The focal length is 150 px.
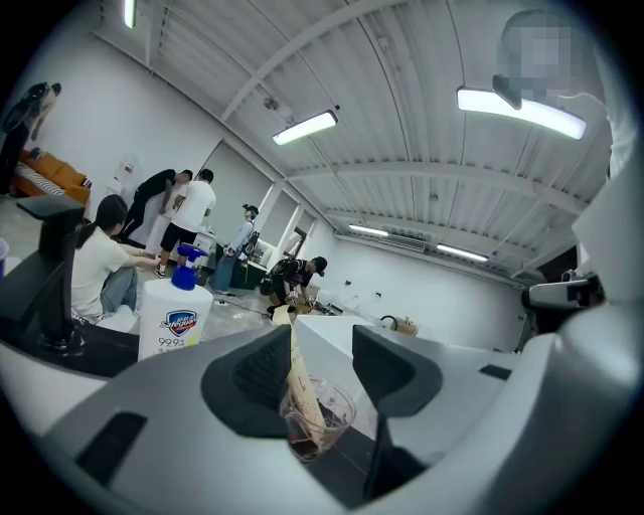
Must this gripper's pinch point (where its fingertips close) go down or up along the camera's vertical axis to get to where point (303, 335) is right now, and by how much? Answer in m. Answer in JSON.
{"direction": "down", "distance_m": 0.576}

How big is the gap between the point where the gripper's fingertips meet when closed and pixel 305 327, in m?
1.131

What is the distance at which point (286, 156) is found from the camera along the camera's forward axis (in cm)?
280.0

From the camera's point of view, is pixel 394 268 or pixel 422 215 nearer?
pixel 422 215

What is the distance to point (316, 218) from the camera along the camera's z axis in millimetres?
4613

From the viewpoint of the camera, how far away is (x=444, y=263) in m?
3.304

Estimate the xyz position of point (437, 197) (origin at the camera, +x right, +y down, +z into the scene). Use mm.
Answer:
(1951, -953, 2090)

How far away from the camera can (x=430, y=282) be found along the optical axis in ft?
11.705

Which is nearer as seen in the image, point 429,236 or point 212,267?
point 212,267

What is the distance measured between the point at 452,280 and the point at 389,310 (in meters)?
1.899

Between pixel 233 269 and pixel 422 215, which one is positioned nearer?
pixel 233 269

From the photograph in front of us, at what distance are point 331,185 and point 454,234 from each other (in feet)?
9.289

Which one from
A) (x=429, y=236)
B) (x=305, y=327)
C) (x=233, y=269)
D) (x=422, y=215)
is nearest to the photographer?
(x=305, y=327)

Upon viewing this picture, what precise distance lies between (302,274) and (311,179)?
7.869 ft

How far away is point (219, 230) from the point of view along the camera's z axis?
278.3 cm

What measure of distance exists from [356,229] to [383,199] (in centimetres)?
160.6

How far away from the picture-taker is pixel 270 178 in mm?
3253

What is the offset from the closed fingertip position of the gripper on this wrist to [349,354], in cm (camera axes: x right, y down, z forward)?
(18.1, 59.4, 75.9)

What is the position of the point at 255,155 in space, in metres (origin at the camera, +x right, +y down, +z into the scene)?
(-1.402, -2.136, 2.786)

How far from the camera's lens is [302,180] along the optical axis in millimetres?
3514

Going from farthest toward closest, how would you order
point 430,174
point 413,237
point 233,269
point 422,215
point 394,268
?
point 394,268 > point 413,237 > point 422,215 > point 233,269 > point 430,174

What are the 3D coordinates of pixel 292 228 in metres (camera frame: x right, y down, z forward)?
(-0.765, -0.703, 4.075)

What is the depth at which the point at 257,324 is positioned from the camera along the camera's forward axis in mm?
1779

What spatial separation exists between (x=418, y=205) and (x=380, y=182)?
0.861 metres

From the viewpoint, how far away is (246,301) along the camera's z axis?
2306 mm

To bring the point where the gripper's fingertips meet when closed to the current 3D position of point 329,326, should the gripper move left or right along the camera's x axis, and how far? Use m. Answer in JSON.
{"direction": "right", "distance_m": 0.074}

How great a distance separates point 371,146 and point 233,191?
2.703 m
